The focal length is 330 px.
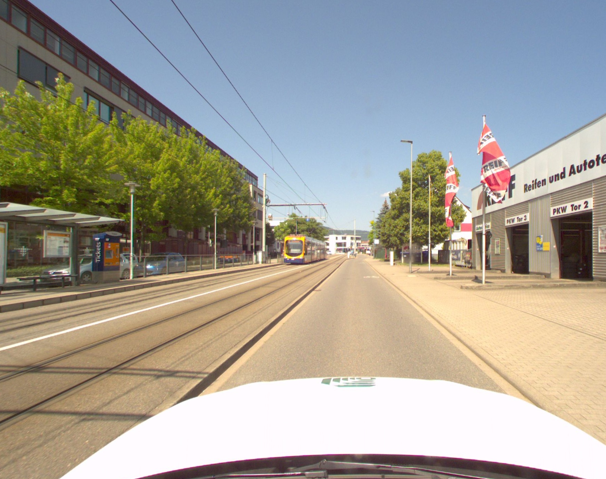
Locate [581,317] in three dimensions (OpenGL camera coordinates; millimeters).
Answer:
(5819, -1600, -6247)

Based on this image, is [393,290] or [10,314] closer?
[10,314]

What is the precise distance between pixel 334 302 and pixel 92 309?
241 inches

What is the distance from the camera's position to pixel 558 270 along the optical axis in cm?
1522

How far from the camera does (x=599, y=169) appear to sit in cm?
1218

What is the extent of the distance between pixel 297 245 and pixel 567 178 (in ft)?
90.1

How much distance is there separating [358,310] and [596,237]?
449 inches

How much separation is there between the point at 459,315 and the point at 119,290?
35.4ft

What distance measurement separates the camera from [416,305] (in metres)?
8.79

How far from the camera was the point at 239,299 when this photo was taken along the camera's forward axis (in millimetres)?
9940

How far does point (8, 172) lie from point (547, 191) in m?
27.7

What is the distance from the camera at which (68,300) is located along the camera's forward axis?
10.1 m

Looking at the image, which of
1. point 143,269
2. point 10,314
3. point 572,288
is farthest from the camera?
point 143,269

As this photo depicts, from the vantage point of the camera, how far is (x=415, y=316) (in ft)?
24.2

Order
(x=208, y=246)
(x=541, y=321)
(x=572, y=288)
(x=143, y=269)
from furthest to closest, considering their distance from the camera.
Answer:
1. (x=208, y=246)
2. (x=143, y=269)
3. (x=572, y=288)
4. (x=541, y=321)

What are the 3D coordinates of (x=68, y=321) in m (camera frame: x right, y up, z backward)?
(-4.64, -1.64, -7.34)

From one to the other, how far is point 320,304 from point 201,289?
17.3 feet

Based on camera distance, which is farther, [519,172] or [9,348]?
[519,172]

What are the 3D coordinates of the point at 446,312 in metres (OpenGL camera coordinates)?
(3.42, -1.69, -7.49)

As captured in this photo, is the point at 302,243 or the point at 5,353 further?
the point at 302,243

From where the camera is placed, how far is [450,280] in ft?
49.4

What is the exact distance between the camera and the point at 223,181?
1457 inches

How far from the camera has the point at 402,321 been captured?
692cm
